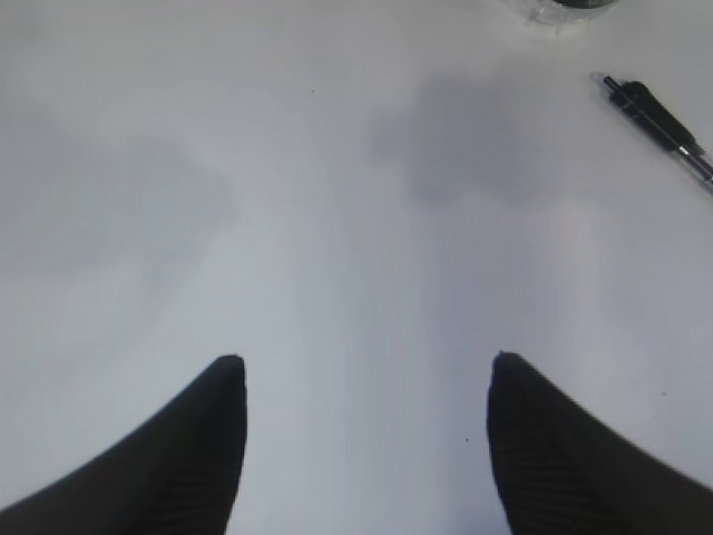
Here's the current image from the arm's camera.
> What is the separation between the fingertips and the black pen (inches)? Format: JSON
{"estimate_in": 9.4}
